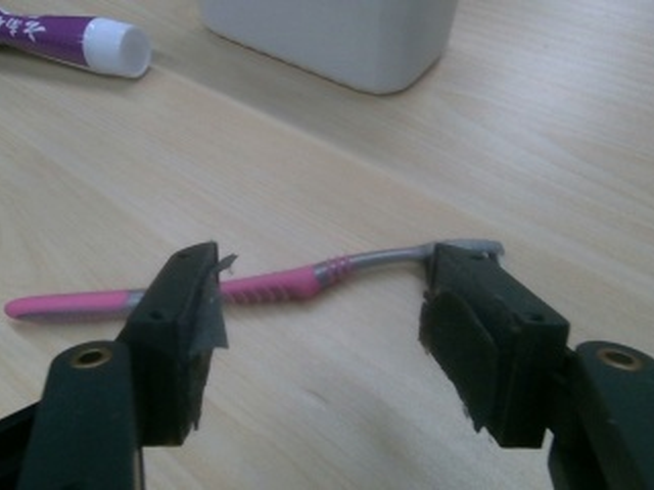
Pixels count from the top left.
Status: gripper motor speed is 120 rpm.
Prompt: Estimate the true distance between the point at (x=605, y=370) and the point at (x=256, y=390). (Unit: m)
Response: 0.108 m.

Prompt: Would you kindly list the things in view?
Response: I can see a pink and grey toothbrush, a purple tube with a white cap, part of a pale container with rounded corners, and two dark gripper jaws, all over a table.

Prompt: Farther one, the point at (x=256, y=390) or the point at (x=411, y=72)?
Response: The point at (x=411, y=72).

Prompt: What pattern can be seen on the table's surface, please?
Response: The table's surface has a light wood-grain pattern.

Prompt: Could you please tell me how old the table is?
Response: I'm sorry, but I can't tell the table's age from a photo.

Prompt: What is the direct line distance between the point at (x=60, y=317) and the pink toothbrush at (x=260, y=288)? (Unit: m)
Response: 0.078 m.

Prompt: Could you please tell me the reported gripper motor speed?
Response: The reported gripper motor speed is 120 rpm.

